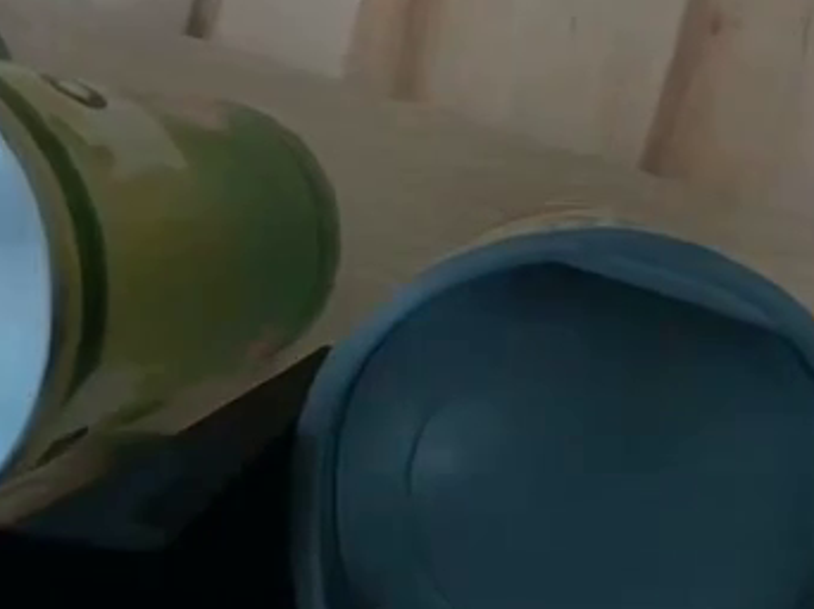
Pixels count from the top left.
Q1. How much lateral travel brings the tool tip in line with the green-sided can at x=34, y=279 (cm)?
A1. 6.9 cm left

